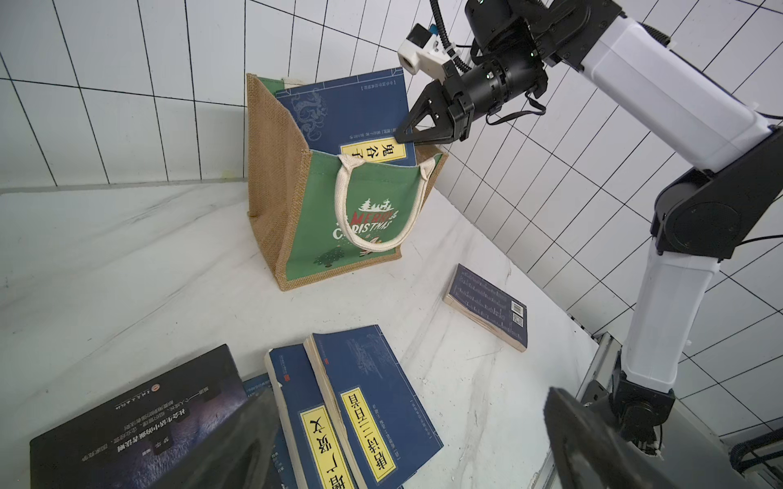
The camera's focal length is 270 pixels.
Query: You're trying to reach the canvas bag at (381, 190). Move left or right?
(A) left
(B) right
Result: (A)
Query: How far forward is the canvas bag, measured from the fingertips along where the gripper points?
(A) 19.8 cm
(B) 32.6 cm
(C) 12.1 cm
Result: (B)
